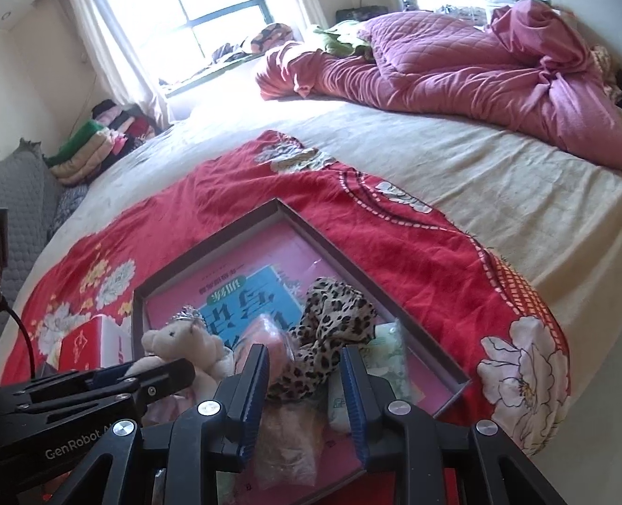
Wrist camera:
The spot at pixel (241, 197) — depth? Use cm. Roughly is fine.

~44 cm.

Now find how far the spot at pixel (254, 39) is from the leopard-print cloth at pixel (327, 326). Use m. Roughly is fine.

~3.09 m.

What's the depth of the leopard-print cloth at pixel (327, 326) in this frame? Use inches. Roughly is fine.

~7 in.

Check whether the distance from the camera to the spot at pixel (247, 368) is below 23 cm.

Yes.

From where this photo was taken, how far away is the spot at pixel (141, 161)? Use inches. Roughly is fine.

~45 in.

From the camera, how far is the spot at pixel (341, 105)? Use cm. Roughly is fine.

~73 cm.

